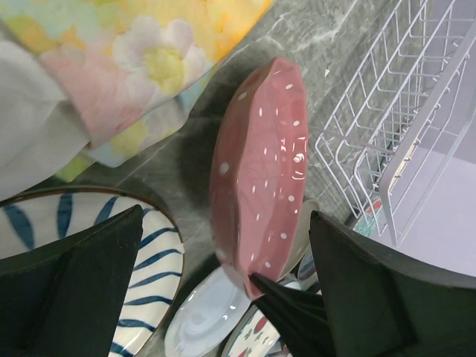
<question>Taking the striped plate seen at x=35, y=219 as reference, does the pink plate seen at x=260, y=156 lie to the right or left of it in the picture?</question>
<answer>right</answer>
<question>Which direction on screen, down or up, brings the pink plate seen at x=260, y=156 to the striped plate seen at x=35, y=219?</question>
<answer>down</answer>
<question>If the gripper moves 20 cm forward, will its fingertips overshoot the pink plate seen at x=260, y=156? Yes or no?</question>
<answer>yes</answer>
